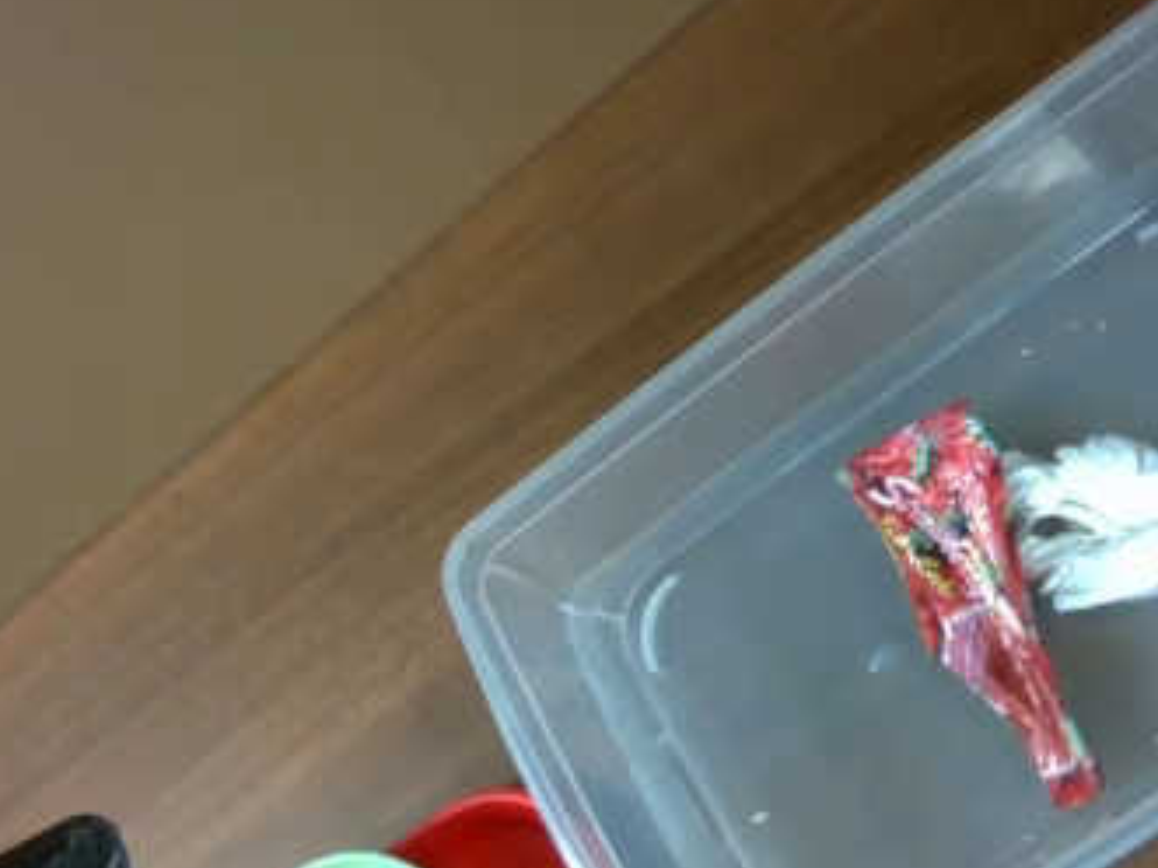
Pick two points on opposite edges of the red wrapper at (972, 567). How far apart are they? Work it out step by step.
Physical span ≈ 13.5 cm
Endpoints: (903, 431), (1090, 799)
Span in the image = √((1090 − 903)² + (799 − 431)²) = 413 px
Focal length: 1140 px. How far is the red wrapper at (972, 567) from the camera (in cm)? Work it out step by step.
Distance from the camera = focal length × physical span ÷ span in the image = 1140 × 13.5 ÷ 413 = 37.3 cm
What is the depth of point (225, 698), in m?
0.514
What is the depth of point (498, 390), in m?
0.508
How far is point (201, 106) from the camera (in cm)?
42.3
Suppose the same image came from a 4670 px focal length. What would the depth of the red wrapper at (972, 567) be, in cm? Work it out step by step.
Distance from the camera = focal length × physical span ÷ span in the image = 4670 × 13.5 ÷ 413 = 152.7 cm
